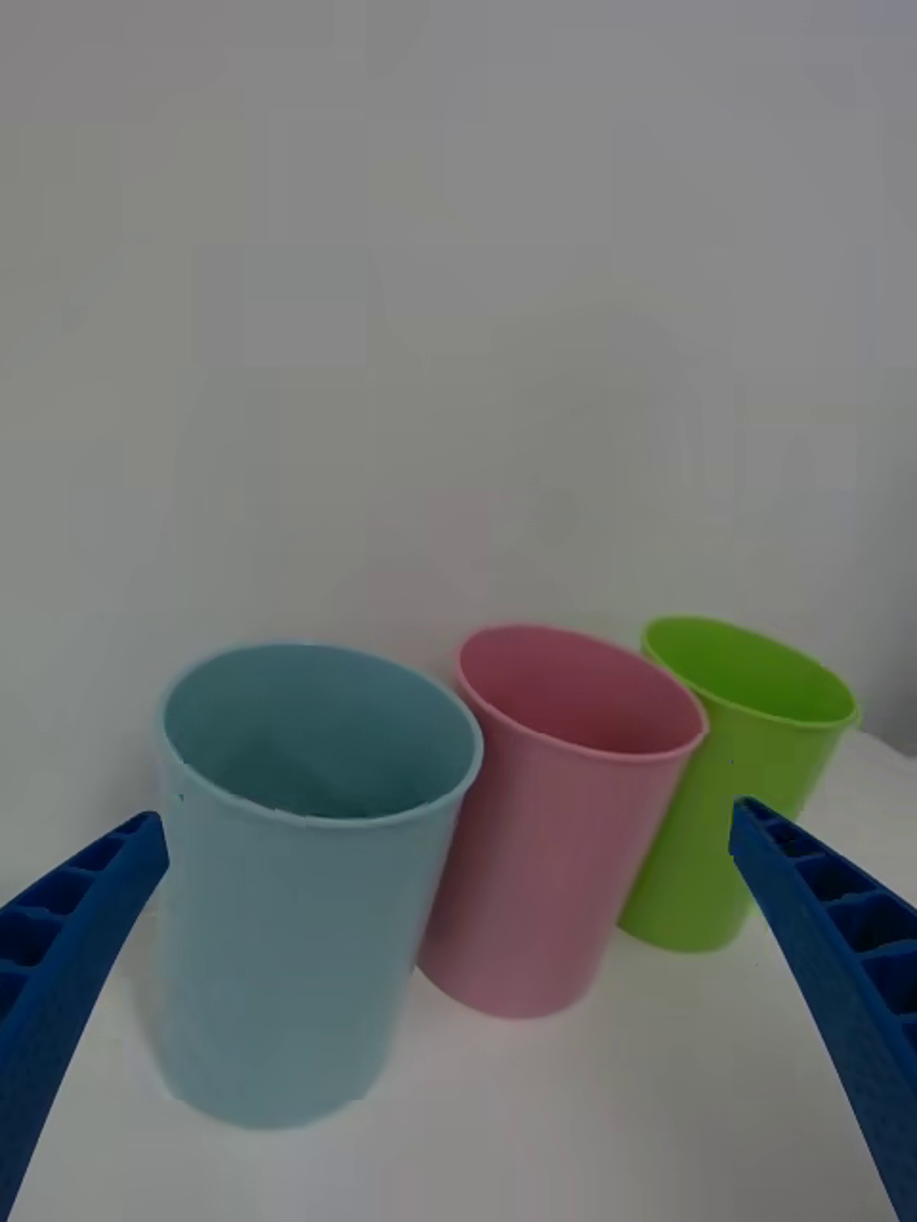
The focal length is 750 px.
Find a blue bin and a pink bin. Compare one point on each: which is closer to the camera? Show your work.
Blue bin: pixel (306, 833), depth ≈ 31.8 cm
Pink bin: pixel (581, 760), depth ≈ 41.6 cm
Depths: 31.8 < 41.6
Closer to the camera: blue bin
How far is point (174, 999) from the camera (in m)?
0.388
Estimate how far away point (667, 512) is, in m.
0.658
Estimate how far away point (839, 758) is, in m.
0.964
